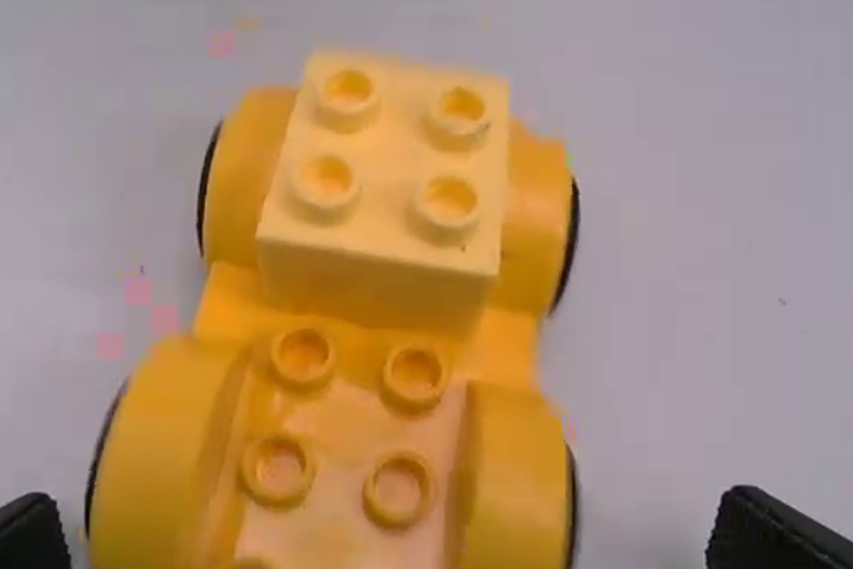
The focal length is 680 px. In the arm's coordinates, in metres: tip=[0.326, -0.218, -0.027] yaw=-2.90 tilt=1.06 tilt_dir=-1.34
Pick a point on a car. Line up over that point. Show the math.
Car: at (352, 519)
Going straight down, the gripper lands at: (390, 528)
Offset right in the picture ≈ -0.005 m
Offset up in the picture ≈ -0.002 m
Picture right, in the arm's axes = (cos(yaw), sin(yaw)) = (cos(-2.90), sin(-2.90)) = (-0.971, -0.239)
Picture up, in the arm's axes = (-sin(yaw), cos(yaw)) = (0.239, -0.971)
Move = offset right × picture right + offset up × picture up = -0.005 × (-0.971, -0.239) + (-0.002) × (0.239, -0.971) = (0.004, 0.003) m
New position = tip + move = (0.326, -0.218) + (0.004, 0.003) = (0.330, -0.215) m
Distance to move = √(0.004² + 0.003²) = 0.005 m
Lined up already (within 0.02 m)? 0.005 < 0.02, so yes
